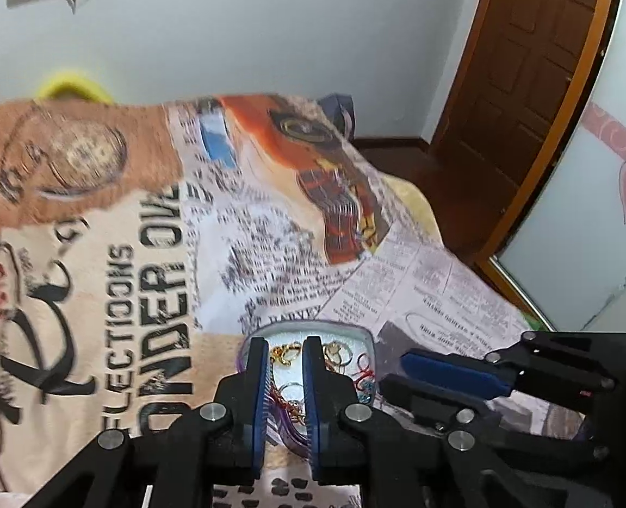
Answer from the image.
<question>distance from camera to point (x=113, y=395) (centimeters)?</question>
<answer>18.5</answer>
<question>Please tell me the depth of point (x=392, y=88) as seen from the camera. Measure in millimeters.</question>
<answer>1741</answer>
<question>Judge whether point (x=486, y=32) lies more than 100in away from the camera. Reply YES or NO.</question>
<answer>NO</answer>
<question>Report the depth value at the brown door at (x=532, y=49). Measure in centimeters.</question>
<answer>125.5</answer>
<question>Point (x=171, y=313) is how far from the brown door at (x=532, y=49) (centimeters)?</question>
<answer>201.7</answer>
